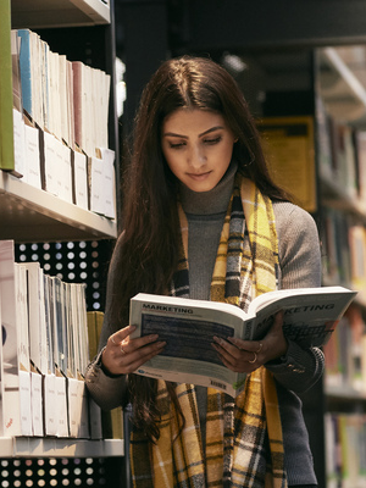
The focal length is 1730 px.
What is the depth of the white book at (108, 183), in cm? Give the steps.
Endpoints: (106, 148), (112, 219)
Physical span ≈ 13.1 cm
Span in the image = √((112 - 106)² + (219 - 148)²) = 71 px
Distance from the camera = focal length × physical span / span in the image = 1730 × 13.1 / 71 = 319.2 cm
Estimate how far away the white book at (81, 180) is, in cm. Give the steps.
Endpoints: (79, 151), (81, 207)
Physical span ≈ 9.9 cm
Span in the image = √((81 - 79)² + (207 - 151)²) = 56 px
Distance from the camera = focal length × physical span / span in the image = 1730 × 9.9 / 56 = 305.8 cm
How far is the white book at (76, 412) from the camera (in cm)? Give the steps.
Endpoints: (76, 378), (78, 438)
Physical span ≈ 10.2 cm
Span in the image = √((78 - 76)² + (438 - 378)²) = 60 px
Distance from the camera = focal length × physical span / span in the image = 1730 × 10.2 / 60 = 294.1 cm
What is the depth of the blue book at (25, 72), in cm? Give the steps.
Endpoints: (23, 29), (28, 113)
Physical span ≈ 13.8 cm
Span in the image = √((28 - 23)² + (113 - 29)²) = 84 px
Distance from the camera = focal length × physical span / span in the image = 1730 × 13.8 / 84 = 284.2 cm
